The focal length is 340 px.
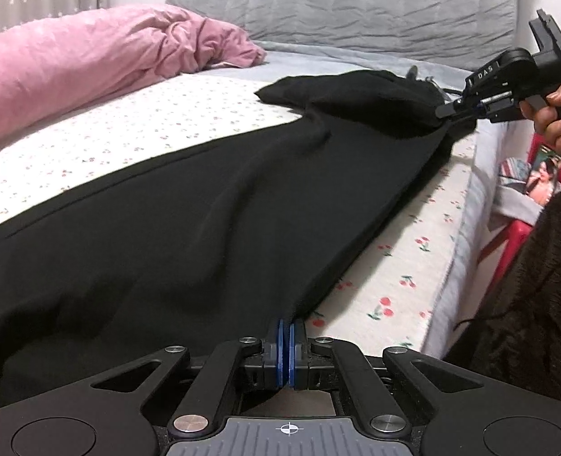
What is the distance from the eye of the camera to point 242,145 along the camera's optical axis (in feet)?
1.232

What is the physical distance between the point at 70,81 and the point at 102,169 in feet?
1.360

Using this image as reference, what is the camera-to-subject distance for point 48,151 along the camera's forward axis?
433 mm

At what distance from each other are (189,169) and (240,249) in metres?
0.143

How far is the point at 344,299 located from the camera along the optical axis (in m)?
0.200

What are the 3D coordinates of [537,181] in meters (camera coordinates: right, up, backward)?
(0.575, 0.113, -0.596)

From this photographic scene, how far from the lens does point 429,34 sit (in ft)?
3.122

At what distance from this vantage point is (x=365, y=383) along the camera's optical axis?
7.4 cm

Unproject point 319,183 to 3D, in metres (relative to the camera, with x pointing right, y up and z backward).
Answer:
(0.034, 0.040, -0.298)

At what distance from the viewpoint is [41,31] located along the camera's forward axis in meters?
0.548

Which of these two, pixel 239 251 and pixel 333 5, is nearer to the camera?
pixel 239 251

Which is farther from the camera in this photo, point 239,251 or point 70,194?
point 70,194

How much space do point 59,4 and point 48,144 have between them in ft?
7.275

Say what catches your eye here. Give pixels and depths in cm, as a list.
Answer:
- pink duvet (65,67): 55.9 cm
- bed (399,265): 23.0 cm

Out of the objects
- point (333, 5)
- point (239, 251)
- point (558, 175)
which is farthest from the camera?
point (333, 5)

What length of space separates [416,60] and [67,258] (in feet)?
3.912

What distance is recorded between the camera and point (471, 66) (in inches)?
35.87

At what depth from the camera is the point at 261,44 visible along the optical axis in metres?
1.315
